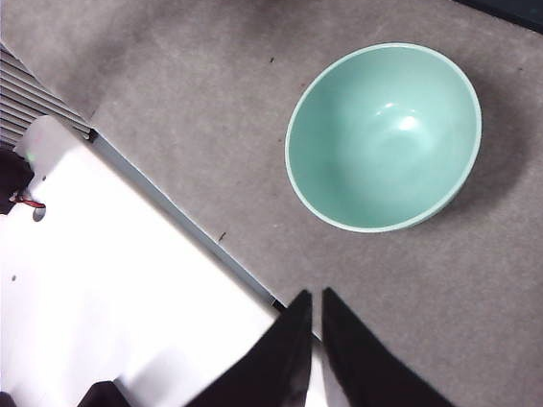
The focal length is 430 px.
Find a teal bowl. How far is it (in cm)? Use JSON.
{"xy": [385, 129], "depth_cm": 31.0}
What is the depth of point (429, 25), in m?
0.324
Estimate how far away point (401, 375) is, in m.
0.077
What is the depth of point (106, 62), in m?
0.463
